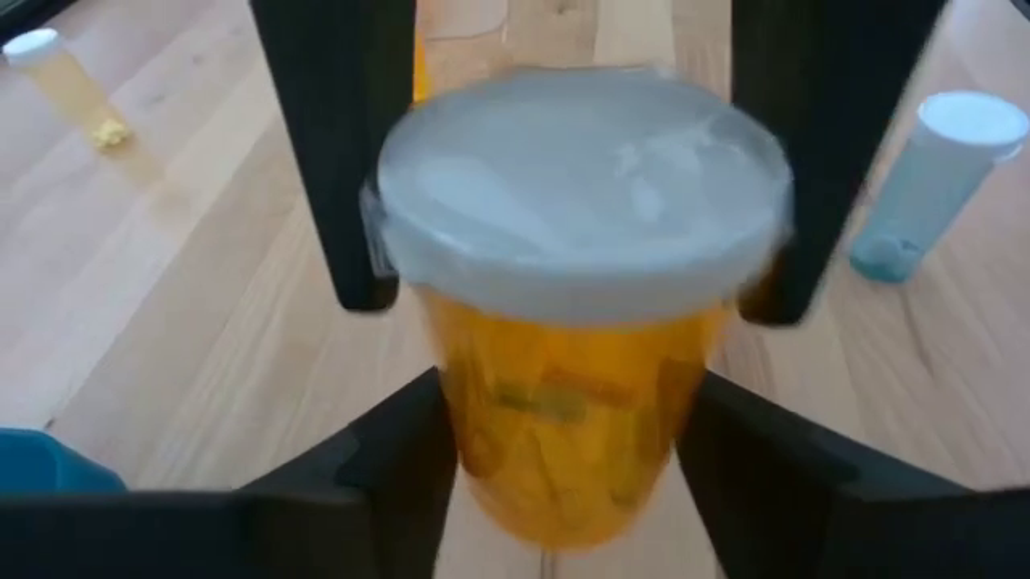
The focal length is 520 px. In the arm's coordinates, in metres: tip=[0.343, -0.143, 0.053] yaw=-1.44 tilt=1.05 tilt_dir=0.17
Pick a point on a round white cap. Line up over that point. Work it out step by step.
Round white cap: pixel (585, 185)
Where the gripper would land: (567, 386)
Gap right in the picture ≈ 0.003 m
Gap up in the picture ≈ -0.011 m (measured in the arm's xy plane; from this camera angle, the point appears above the landing spot)
Picture right, in the arm's axes = (cos(yaw), sin(yaw)) = (cos(-1.44), sin(-1.44)) = (0.130, -0.991)
Picture up, in the arm's axes = (-sin(yaw), cos(yaw)) = (0.991, 0.130)
Move = gap right × picture right + gap up × picture up = 0.003 × (0.130, -0.991) + (-0.011) × (0.991, 0.130) = (-0.011, -0.004) m
New position = tip + move = (0.343, -0.143) + (-0.011, -0.004) = (0.332, -0.147) m
Distance to move = √((-0.011)² + (-0.004)²) = 0.012 m
Lined up before the move (within 0.02 m)? 0.012 < 0.02, so yes
